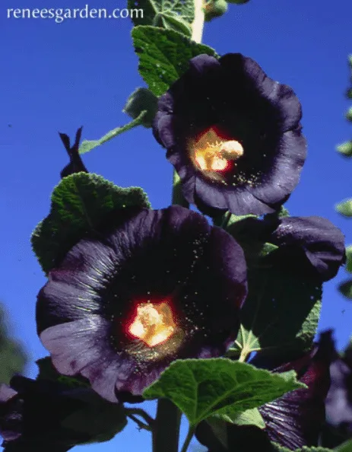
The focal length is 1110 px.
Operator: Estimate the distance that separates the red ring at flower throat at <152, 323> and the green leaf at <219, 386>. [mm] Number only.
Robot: 62
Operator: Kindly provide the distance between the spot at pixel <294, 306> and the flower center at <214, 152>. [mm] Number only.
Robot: 87
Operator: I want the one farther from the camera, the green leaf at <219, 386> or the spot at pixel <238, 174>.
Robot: spot at pixel <238, 174>
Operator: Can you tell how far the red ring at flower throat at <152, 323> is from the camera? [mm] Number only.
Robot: 522
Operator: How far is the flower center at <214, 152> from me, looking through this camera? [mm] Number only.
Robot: 558
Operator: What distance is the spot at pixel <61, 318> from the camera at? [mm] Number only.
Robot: 504
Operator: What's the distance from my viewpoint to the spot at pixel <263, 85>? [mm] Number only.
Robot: 558
